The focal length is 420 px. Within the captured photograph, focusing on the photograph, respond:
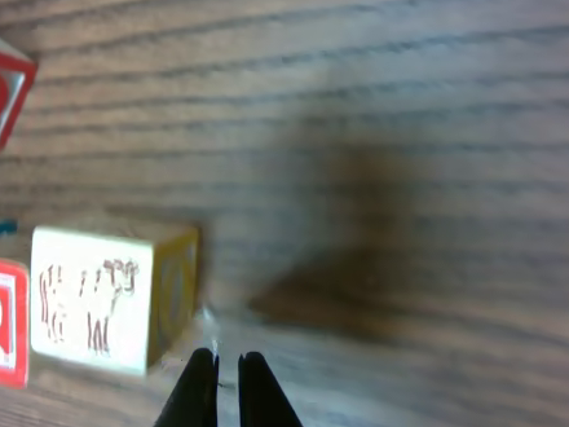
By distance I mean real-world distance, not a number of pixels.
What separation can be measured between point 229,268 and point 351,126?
0.161 feet

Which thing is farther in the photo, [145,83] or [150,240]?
[145,83]

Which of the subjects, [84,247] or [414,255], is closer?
[84,247]

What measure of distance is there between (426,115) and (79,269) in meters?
0.087

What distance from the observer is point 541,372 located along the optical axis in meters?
0.106

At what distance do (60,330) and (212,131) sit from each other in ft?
0.202

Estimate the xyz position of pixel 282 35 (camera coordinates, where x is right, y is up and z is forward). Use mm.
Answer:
(-1, 44, 106)

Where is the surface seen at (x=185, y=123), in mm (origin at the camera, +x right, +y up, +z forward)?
(-27, 24, 112)

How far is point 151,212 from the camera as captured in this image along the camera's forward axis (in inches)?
4.55

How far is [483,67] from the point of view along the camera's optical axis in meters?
0.101

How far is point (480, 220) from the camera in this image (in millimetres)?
104

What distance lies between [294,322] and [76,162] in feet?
0.254

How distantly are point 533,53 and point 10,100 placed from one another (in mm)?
134

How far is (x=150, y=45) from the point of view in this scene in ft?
0.363

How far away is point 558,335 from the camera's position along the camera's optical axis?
105 millimetres

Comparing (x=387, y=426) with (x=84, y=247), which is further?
(x=387, y=426)

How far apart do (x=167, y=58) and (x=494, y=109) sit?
0.268ft

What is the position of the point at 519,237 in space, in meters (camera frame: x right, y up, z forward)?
(0.054, -0.006, 0.104)

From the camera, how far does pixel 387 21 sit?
10.2cm

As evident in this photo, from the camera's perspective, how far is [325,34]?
104mm

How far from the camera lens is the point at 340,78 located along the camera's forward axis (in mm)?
105
